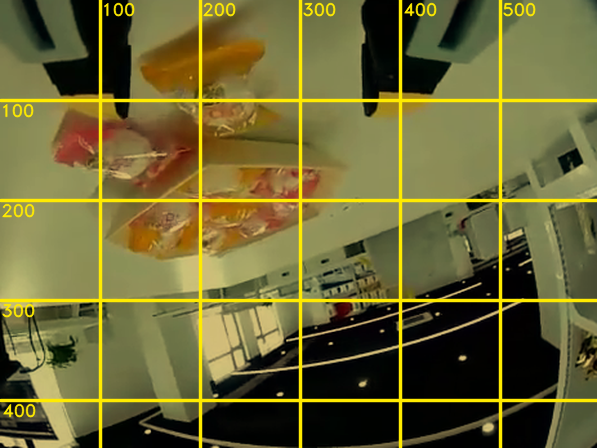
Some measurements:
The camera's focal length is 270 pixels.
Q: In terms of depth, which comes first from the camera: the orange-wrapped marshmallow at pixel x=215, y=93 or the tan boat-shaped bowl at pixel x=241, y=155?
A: the orange-wrapped marshmallow
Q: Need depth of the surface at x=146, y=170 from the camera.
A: around 0.132 m
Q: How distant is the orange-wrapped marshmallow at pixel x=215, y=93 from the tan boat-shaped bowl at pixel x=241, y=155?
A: around 0.054 m
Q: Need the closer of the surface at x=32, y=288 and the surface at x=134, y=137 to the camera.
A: the surface at x=134, y=137
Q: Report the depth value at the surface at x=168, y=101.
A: around 0.121 m
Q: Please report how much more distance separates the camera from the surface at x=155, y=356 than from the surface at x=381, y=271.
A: around 2.003 m
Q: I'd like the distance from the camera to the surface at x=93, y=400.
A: around 2.835 m
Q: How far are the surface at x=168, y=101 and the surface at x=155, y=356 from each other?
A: around 4.437 m
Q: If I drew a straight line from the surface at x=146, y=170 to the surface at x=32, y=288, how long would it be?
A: around 0.429 m
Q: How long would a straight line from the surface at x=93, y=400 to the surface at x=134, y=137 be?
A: around 5.150 m
